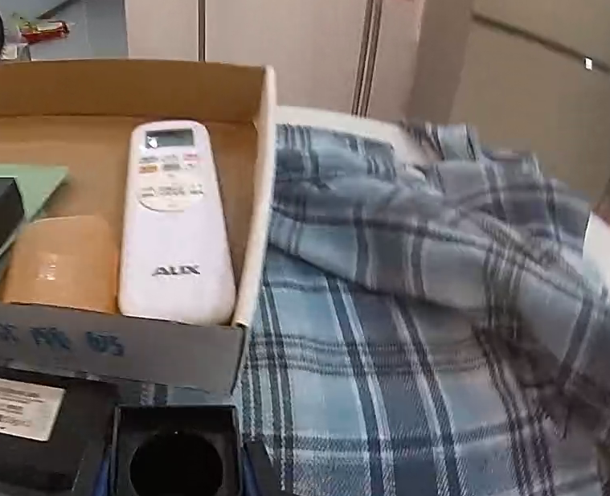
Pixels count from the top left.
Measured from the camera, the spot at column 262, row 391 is 169 millimetres away.
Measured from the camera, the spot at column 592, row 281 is 201 millimetres away.
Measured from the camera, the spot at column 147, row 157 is 229 millimetres away.
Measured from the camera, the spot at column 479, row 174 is 269 millimetres away.
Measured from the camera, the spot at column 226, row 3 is 1421 millimetres away.
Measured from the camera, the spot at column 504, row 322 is 195 millimetres away.
